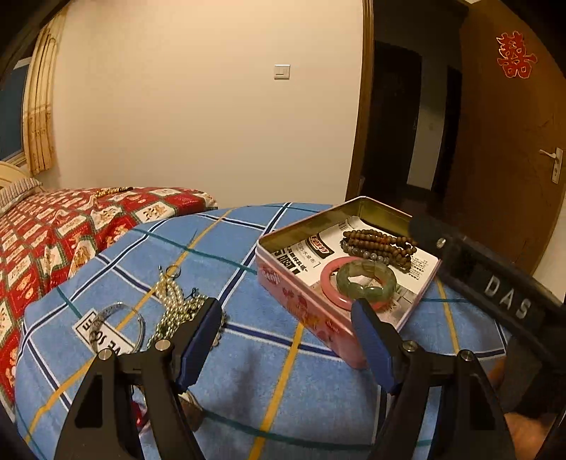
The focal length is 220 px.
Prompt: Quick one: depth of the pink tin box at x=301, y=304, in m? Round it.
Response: roughly 0.18 meters

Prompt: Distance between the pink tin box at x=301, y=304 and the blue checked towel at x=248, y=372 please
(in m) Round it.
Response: roughly 0.07 meters

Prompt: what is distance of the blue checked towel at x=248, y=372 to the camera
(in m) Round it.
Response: roughly 0.14 meters

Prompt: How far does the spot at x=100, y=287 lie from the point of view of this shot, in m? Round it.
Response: roughly 0.18 meters

